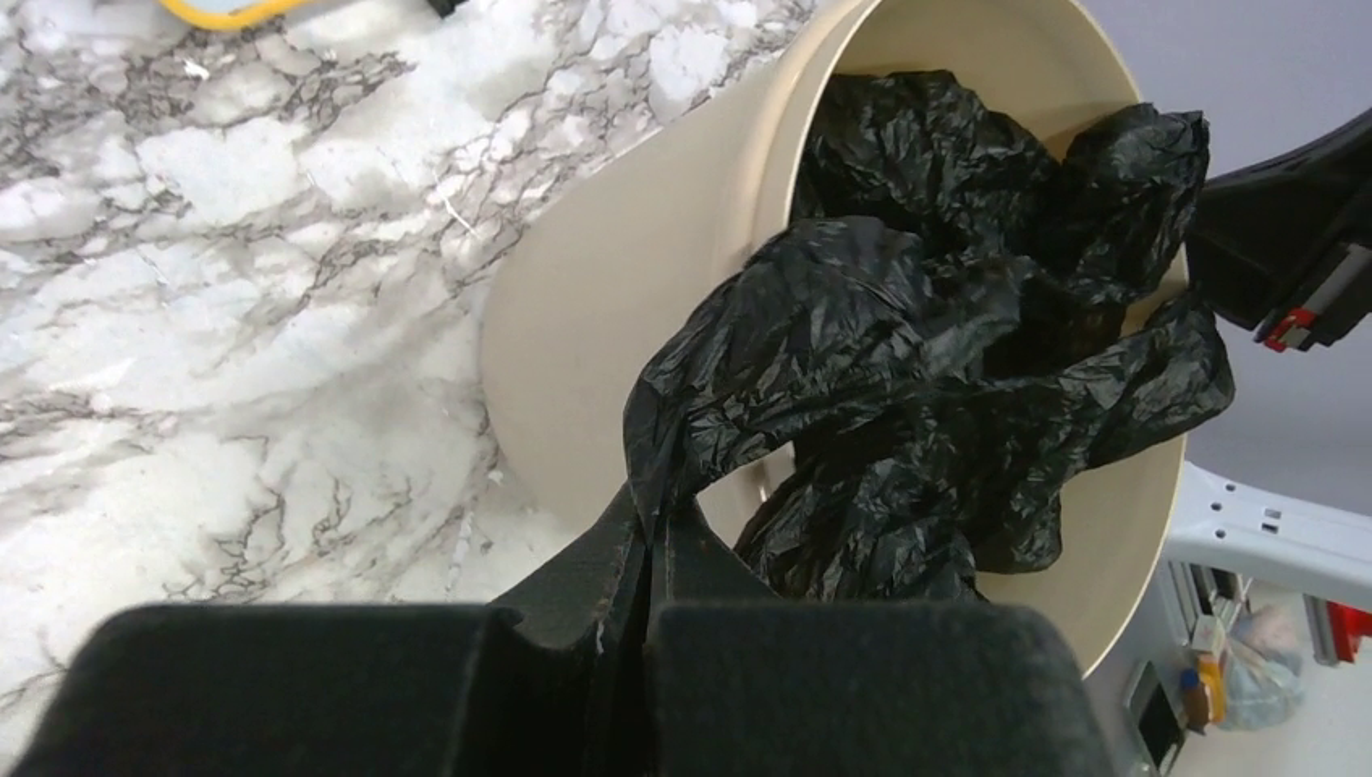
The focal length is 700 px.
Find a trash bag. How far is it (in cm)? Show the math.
Pixel: (845, 319)
Edge pixels: (762, 249), (854, 424)
Size in pixels = sqrt((854 - 762)**2 + (424 - 249)**2) = 198 px
Physical size ~ 3.9 cm
Distance from the camera = focal length * physical size / size in pixels = 700 * 3.9 / 198 = 13.8 cm
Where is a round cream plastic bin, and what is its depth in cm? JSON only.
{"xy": [649, 233], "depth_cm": 21.1}
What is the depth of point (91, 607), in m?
0.275
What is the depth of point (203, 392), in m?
0.296
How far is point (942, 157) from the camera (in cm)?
24.8
